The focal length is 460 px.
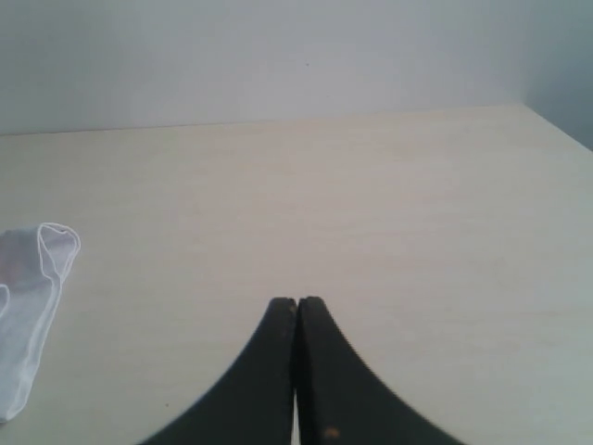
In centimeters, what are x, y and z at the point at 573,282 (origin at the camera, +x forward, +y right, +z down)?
(37.0, 22.3, 6.1)

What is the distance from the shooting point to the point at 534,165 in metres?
0.52

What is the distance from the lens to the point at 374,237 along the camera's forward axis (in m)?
0.42

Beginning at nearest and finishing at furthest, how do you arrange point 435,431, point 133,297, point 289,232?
point 435,431 < point 133,297 < point 289,232

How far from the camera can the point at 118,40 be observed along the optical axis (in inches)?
21.63

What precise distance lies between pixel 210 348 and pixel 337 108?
0.41m

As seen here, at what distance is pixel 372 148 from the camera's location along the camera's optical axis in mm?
567

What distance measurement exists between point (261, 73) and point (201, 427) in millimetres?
568

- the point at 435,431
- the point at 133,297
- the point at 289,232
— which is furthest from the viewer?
the point at 289,232

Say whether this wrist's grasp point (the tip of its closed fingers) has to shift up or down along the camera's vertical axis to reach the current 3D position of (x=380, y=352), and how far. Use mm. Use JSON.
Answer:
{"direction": "down", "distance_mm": 70}

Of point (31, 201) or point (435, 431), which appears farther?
point (31, 201)

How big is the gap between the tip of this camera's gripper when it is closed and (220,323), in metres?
0.23

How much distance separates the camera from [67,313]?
353 mm

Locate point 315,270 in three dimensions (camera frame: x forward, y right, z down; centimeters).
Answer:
(38.7, 1.7, 5.5)

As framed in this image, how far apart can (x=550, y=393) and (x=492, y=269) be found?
0.12m

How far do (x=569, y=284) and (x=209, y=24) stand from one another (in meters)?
0.46

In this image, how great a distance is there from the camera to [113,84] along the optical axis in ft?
1.91

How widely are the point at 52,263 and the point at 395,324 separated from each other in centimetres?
29.3

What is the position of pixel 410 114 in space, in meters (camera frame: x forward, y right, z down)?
(0.647, 0.163, -0.129)

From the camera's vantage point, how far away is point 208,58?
57.4cm

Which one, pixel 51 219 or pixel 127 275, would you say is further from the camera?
pixel 51 219

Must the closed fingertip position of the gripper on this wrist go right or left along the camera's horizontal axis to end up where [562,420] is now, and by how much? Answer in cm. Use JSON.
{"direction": "right", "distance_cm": 16.1}

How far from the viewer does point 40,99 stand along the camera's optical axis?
58.4 centimetres

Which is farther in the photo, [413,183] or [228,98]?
[228,98]

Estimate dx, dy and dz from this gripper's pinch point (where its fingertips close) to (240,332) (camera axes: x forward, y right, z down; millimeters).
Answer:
(214, -39, 60)

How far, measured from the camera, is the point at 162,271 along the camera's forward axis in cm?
39.0

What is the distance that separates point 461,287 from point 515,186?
0.588ft
